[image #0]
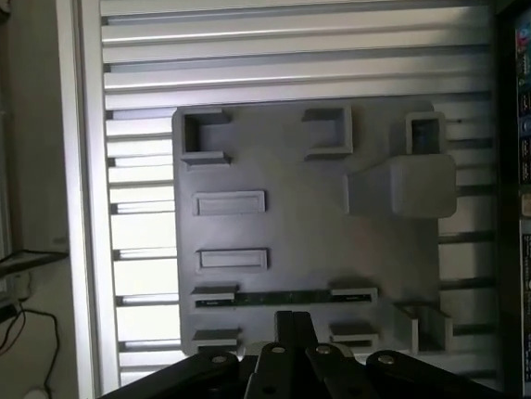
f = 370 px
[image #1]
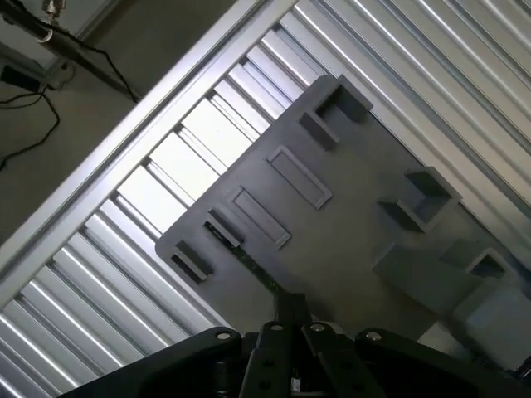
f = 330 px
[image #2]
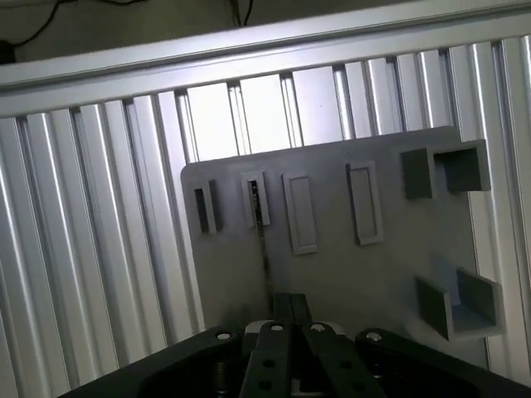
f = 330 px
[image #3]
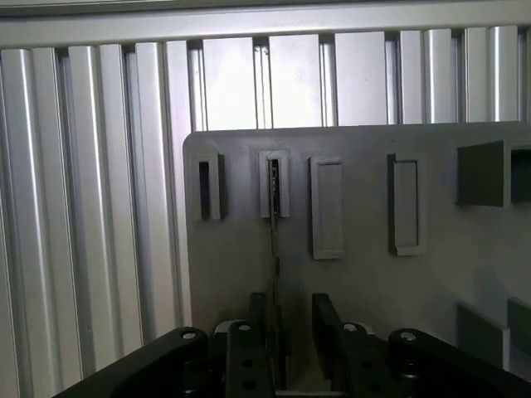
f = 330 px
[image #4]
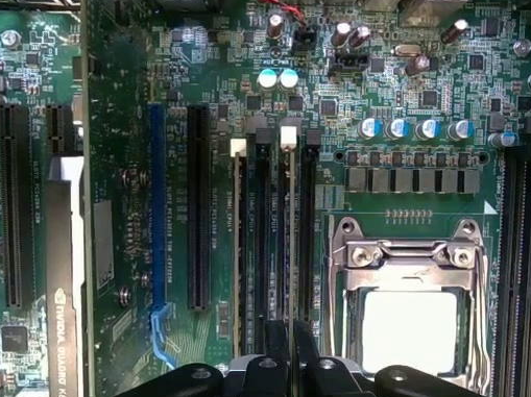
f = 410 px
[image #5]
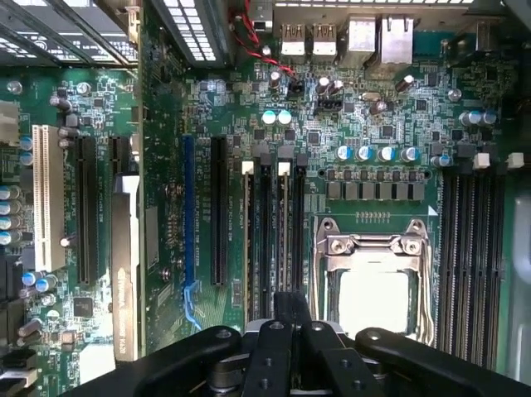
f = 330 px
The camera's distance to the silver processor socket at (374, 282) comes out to 20.0cm.
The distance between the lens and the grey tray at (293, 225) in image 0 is 30.0cm.
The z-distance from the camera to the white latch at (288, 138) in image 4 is 16.8cm.
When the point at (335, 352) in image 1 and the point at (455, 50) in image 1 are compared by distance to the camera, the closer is the point at (335, 352) in image 1.
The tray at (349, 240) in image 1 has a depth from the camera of 27.3cm.
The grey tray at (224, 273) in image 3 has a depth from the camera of 19.5cm.
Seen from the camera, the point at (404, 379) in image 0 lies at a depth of 9.1cm.
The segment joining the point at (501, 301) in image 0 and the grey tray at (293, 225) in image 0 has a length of 18.1cm.
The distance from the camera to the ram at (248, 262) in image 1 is 25.6cm.
